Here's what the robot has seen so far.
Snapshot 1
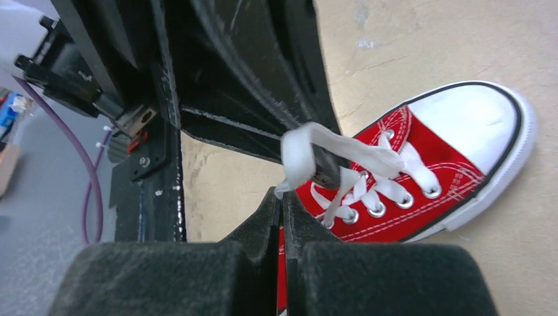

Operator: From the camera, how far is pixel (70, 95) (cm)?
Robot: About 30.6 centimetres from the camera.
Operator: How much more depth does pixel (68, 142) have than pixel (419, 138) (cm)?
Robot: Just about 36.0 centimetres.
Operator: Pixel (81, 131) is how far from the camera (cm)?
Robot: Depth: 52.1 centimetres.
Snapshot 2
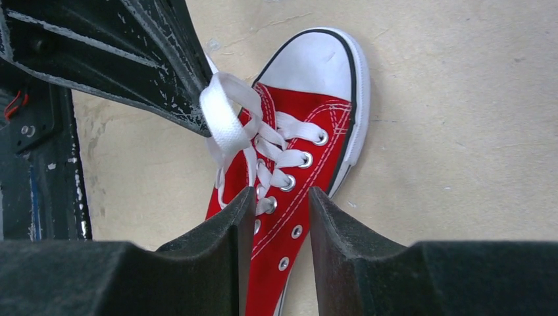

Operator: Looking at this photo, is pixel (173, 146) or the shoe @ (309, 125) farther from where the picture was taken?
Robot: My answer is pixel (173, 146).
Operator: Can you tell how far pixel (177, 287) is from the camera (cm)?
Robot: About 4.9 centimetres.
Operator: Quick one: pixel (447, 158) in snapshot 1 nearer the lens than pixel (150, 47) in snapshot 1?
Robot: No.
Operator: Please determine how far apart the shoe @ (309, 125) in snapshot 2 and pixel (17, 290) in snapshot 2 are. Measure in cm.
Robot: Straight line: 14.4 centimetres.
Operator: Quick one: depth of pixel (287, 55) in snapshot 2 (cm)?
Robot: Close to 18.2 centimetres.
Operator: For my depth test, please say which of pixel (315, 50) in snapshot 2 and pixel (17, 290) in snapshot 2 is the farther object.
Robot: Pixel (315, 50) in snapshot 2 is further away.
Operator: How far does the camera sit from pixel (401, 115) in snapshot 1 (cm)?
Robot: Depth: 19.1 centimetres.
